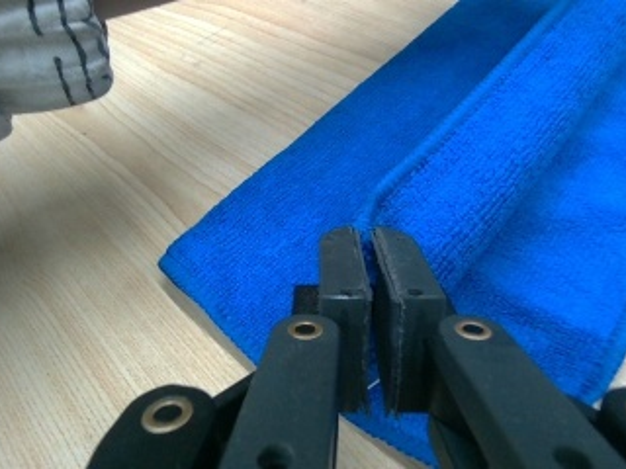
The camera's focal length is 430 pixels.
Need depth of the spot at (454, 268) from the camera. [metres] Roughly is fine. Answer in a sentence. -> Looking through the camera, the spot at (454, 268) is about 0.12 m away.
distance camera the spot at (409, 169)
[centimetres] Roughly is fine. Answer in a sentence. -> Looking through the camera, the spot at (409, 169) is about 14 cm away.
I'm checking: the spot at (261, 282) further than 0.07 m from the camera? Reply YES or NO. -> YES
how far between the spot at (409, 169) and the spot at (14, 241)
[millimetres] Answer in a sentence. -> distance from the spot at (409, 169) to the spot at (14, 241) is roughly 188 mm
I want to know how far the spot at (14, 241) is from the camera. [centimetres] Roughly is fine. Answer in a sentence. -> From the lens, the spot at (14, 241) is about 21 cm away.
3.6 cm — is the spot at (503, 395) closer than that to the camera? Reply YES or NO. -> NO
